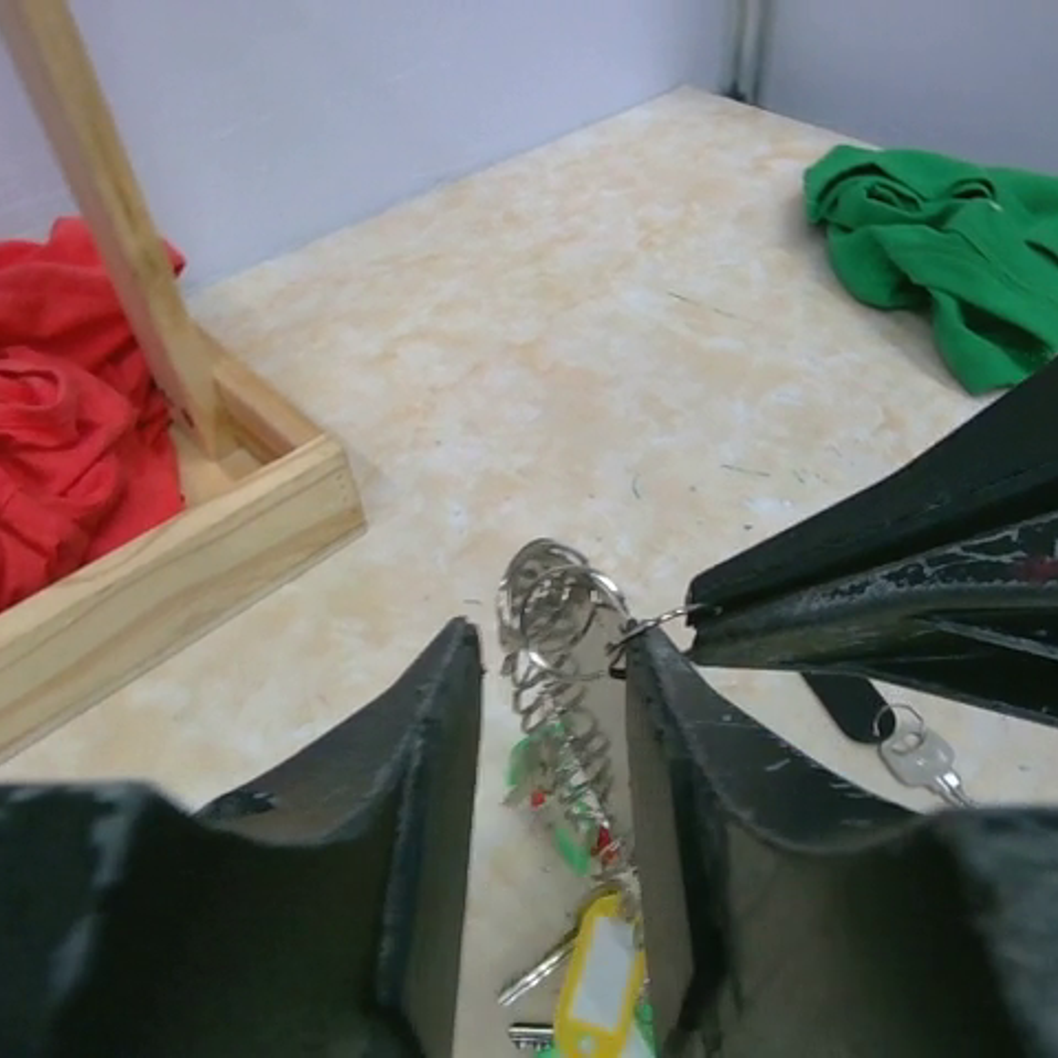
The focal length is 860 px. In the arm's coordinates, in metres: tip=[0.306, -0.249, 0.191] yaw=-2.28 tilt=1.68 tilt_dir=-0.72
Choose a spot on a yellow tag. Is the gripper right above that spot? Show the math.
Yellow tag: pixel (605, 979)
Spot straight below the gripper: (600, 984)
Offset right in the image ≈ 0.001 m
Offset up in the image ≈ 0.002 m
Image right, in the arm's axes = (cos(yaw), sin(yaw)) = (cos(-2.28), sin(-2.28)) = (-0.651, -0.759)
Image up, in the arm's axes = (-sin(yaw), cos(yaw)) = (0.759, -0.651)
Move = offset right × image right + offset up × image up = 0.001 × (-0.651, -0.759) + 0.002 × (0.759, -0.651) = (0.001, -0.002) m
Goal = tip + move = (0.306, -0.249) + (0.001, -0.002) = (0.307, -0.251) m
Length of the move = √(0.001² + (-0.002)²) = 0.002 m
Lined up (within 0.02 m)? 0.002 < 0.02, so yes
